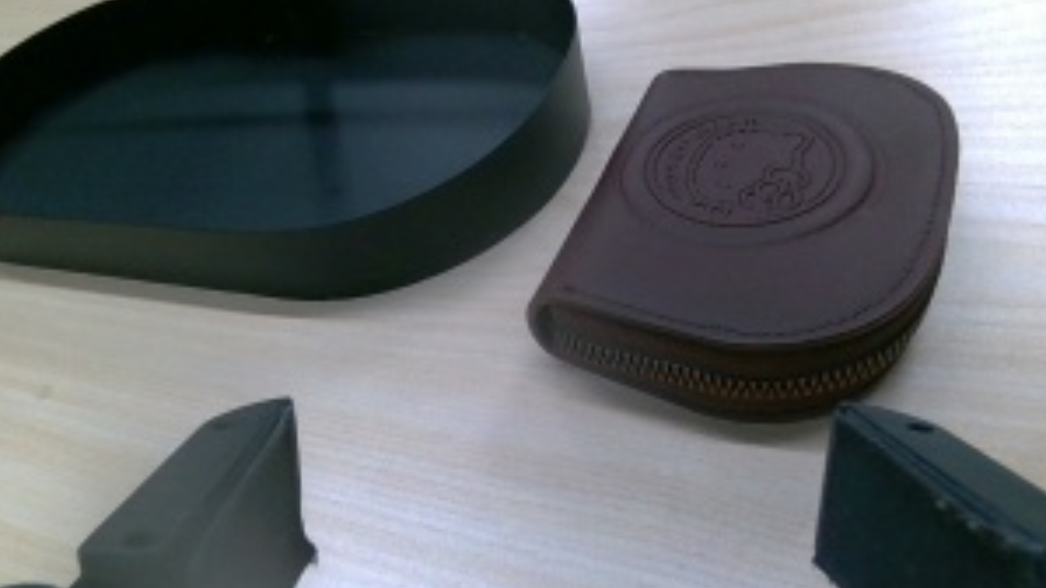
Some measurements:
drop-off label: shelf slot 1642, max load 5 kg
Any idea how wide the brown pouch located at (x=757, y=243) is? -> 8.5 centimetres
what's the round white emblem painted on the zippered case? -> the round emblem isn't painted white, it's pressed into the case in the same brown colour.
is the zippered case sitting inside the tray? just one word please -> no
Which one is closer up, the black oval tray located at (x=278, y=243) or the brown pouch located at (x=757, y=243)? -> the brown pouch
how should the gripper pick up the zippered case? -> grip it gently by opposite sides
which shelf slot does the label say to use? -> the label says shelf slot 1642.
